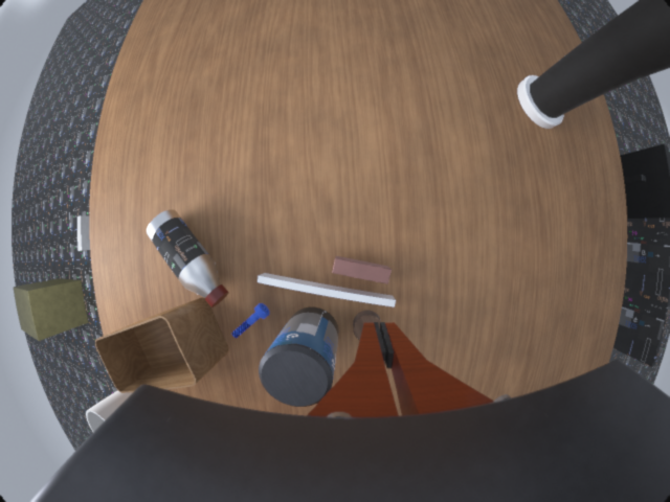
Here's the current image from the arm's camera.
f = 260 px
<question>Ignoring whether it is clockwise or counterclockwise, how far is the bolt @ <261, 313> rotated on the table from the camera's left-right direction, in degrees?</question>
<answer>41</answer>
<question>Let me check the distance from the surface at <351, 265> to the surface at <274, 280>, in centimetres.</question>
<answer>9</answer>
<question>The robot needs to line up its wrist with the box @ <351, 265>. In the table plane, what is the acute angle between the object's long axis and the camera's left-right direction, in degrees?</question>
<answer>11</answer>
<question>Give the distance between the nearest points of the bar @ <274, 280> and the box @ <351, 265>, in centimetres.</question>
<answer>2</answer>
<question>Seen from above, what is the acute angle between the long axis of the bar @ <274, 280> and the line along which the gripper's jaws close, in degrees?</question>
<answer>9</answer>
